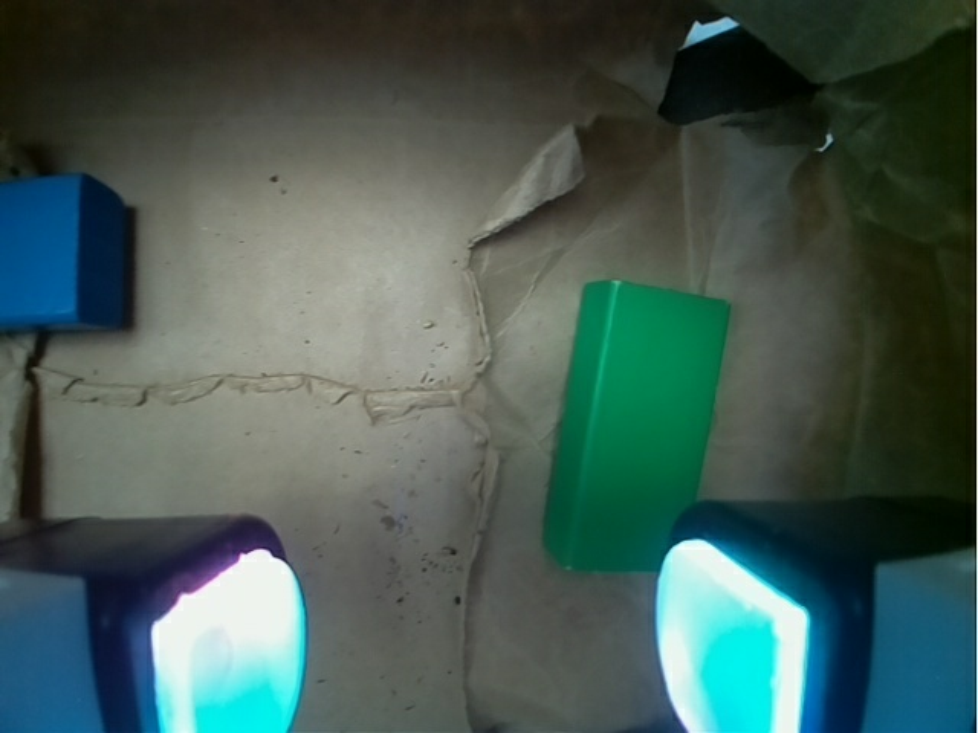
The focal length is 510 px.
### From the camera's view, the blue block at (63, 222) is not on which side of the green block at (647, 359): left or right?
right

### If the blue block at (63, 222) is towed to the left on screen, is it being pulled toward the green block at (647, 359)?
no

